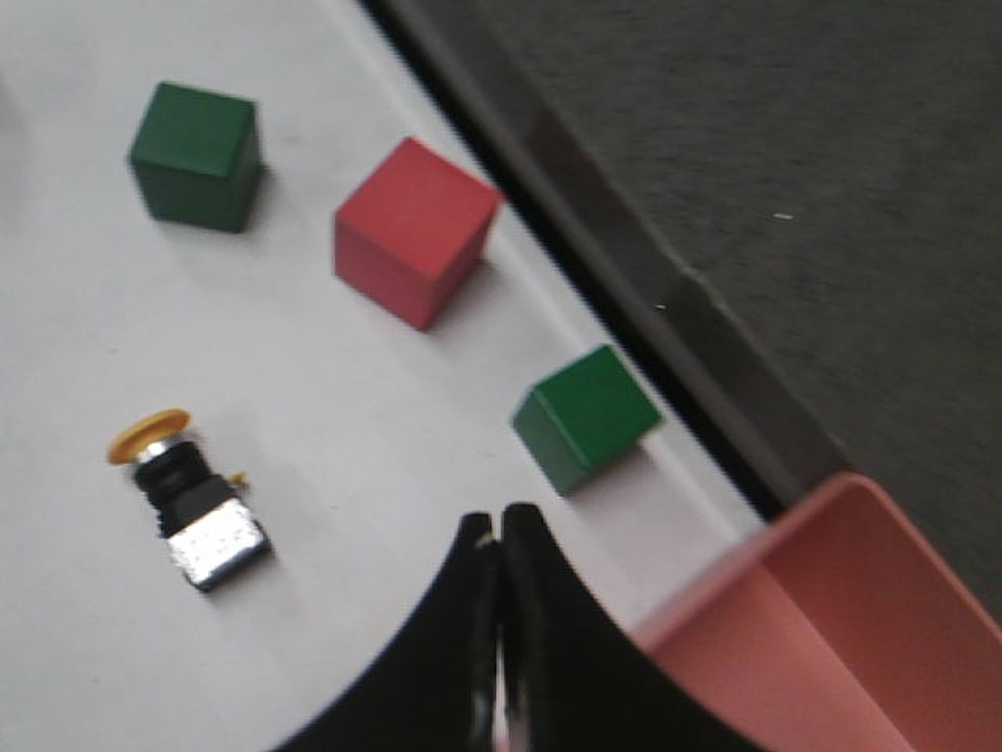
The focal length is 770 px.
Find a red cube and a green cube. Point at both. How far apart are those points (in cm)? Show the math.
Red cube: pixel (412, 227), depth: about 36.4 cm
Green cube: pixel (196, 149), depth: about 36.9 cm
Offset across the image: about 11.0 cm
Depth offset = 36.9 - 36.4 = 0.5 cm
Straight-line distance = sqrt(offset across the image^2 + depth offset^2) = sqrt(11.0^2 + 0.5^2) = 11.0 cm
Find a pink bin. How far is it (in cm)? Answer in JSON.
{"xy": [833, 635], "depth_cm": 37.1}
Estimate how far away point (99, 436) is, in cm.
36.1
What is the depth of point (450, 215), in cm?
37.1
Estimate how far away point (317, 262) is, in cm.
41.4
